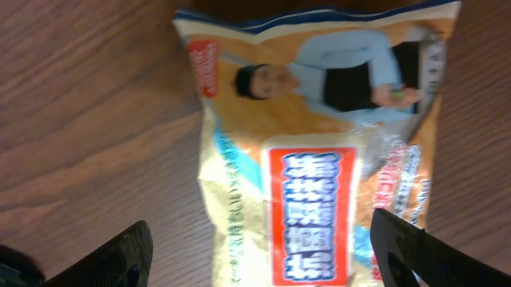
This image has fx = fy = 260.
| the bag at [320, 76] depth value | 11 centimetres |
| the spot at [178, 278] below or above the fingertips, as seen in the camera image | below |
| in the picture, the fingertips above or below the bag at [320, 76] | below |
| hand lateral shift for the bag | 3 centimetres to the right |
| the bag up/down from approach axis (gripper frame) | 5 centimetres up |
